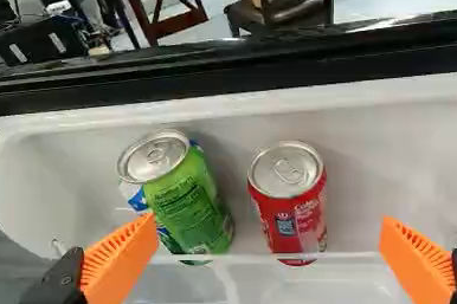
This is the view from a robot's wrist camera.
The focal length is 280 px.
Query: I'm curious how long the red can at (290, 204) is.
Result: 10.2 centimeters.
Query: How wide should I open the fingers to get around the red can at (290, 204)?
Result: 4.8 centimeters.
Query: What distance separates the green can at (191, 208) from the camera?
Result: 21.0 centimeters.
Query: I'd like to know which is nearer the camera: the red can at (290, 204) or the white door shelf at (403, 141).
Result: The red can.
